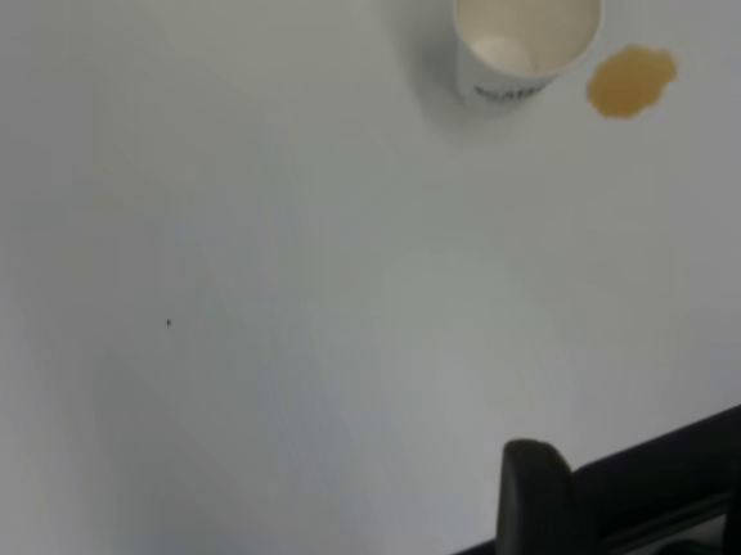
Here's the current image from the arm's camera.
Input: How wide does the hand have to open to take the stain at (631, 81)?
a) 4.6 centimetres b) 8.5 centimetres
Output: a
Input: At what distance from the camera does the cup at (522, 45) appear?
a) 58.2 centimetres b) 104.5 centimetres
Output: a
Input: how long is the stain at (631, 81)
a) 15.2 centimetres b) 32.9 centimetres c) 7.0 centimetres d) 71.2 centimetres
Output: c
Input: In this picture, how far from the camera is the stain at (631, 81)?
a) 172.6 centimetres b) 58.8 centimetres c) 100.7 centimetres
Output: b
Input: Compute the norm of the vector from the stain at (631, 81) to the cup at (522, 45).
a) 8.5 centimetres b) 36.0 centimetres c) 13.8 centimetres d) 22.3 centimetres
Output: a
